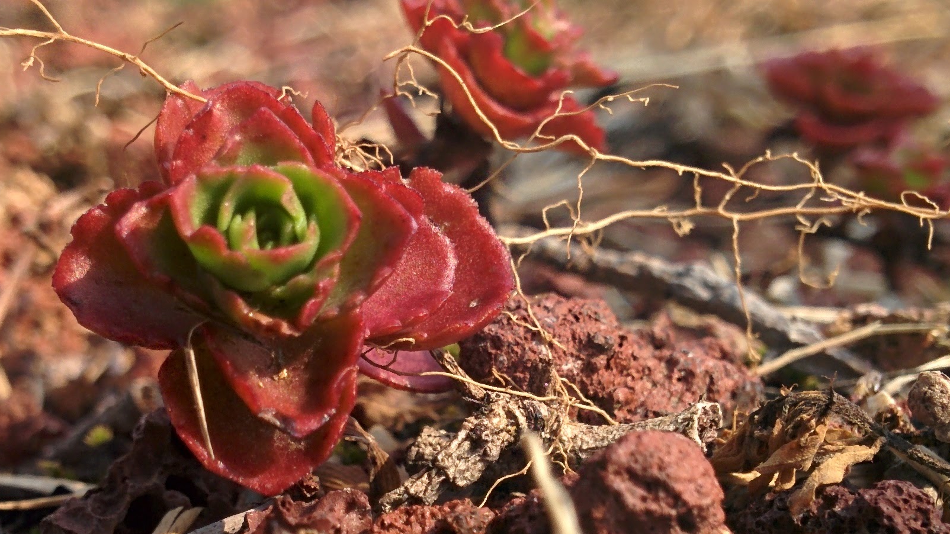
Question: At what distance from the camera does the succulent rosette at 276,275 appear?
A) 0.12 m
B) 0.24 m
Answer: A)

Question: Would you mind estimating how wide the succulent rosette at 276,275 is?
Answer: 0.03 m

